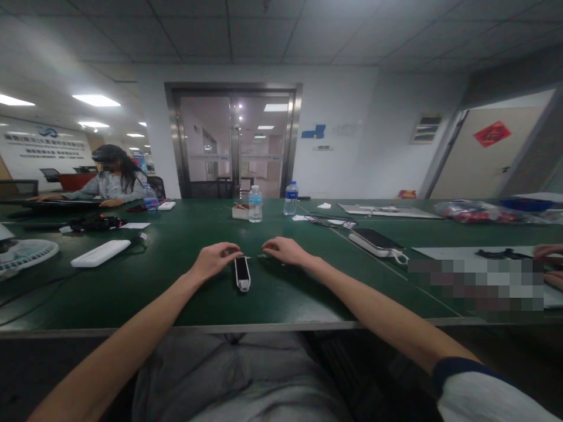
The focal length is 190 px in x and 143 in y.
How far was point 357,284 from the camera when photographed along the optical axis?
1.149 ft

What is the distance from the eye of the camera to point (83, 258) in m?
0.382

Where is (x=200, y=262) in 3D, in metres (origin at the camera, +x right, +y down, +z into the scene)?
(-0.167, 0.143, 0.360)

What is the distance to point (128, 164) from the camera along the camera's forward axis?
1268 millimetres

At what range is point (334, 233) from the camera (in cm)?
77.4

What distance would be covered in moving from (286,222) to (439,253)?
0.546 meters

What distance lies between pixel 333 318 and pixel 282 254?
17.7 centimetres

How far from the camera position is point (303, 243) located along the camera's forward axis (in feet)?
2.699

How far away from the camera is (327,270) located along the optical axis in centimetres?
38.4

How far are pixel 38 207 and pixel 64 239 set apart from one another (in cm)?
49.7

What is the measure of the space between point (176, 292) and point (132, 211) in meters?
1.055

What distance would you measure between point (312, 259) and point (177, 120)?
3401mm

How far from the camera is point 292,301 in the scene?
367mm

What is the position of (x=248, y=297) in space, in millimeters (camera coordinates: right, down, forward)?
(-65, 227, 356)

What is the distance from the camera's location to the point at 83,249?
50.4 cm

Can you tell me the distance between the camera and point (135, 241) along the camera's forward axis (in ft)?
1.770

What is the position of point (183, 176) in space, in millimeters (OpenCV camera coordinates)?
(-1655, -777, 2906)

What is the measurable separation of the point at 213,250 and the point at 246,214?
490 mm
